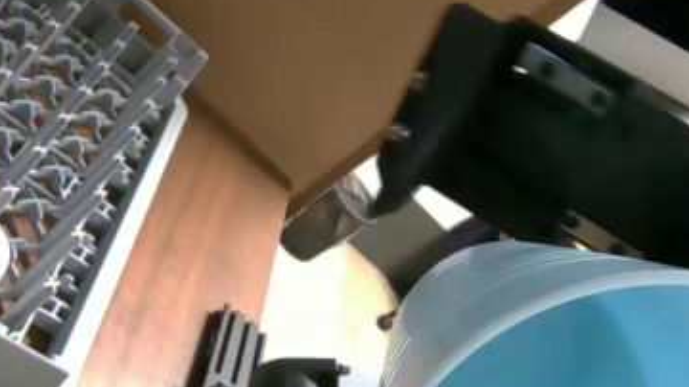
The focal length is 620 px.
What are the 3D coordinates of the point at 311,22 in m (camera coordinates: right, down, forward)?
(-0.041, -0.214, 0.799)

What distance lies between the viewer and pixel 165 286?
630 mm

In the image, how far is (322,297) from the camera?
244.8 centimetres

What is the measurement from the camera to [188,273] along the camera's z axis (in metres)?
0.670

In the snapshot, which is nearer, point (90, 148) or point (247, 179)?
point (90, 148)

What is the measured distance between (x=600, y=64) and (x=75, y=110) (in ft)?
1.818

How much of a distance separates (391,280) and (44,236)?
262.1 cm

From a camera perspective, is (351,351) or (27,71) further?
(351,351)

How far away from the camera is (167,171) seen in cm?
74.9

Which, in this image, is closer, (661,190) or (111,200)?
(661,190)

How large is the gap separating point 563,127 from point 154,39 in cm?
64.7

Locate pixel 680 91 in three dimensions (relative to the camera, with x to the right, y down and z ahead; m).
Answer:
(0.111, -0.034, 0.201)

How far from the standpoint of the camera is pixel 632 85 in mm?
201

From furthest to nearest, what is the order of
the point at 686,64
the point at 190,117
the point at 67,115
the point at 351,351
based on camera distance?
the point at 351,351, the point at 190,117, the point at 67,115, the point at 686,64

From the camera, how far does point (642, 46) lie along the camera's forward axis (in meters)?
0.201

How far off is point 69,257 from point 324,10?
431 mm

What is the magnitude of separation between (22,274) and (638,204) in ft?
1.520

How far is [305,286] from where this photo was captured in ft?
7.910

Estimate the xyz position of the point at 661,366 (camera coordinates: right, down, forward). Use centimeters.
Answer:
(6.7, 3.7, 12.6)

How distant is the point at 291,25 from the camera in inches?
31.60

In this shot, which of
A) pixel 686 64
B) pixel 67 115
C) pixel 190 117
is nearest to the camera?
pixel 686 64

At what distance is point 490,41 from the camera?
0.631 ft

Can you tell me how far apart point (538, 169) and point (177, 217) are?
55.6cm
